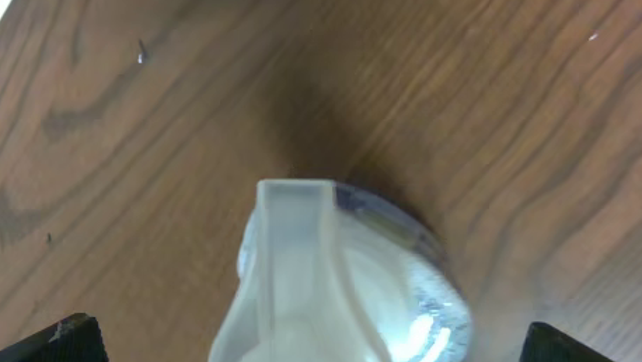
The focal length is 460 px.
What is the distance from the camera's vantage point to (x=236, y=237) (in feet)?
0.83

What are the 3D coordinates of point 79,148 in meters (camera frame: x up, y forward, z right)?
(0.020, 0.271, -0.147)

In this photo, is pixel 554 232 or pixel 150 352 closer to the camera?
pixel 554 232

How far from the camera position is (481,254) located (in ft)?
0.75

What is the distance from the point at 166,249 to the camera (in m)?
0.26

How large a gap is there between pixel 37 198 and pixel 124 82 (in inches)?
3.74

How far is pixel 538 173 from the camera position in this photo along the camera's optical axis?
0.731ft

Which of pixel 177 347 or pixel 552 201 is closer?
pixel 552 201

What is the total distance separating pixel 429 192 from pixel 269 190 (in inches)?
6.58

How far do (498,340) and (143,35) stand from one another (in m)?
0.25

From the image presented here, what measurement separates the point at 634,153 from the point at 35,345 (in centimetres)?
24.2

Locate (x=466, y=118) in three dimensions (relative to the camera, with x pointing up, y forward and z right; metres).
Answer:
(0.031, 0.228, 0.072)

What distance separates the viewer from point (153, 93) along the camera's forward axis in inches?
10.25

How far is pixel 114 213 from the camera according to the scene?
26.9 cm

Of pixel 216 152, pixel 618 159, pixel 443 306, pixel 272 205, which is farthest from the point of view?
pixel 216 152

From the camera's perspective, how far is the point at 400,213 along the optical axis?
233 mm

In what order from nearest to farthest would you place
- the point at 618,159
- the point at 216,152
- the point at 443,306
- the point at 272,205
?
the point at 272,205 < the point at 443,306 < the point at 618,159 < the point at 216,152

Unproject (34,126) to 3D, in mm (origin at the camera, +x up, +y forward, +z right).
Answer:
(34, 277, -179)

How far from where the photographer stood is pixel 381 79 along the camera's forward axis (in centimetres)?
23.6

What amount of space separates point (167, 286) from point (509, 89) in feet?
0.70

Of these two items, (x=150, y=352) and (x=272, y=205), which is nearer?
(x=272, y=205)

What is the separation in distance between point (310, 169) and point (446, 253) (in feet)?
0.27

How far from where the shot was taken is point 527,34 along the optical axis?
22.1 centimetres
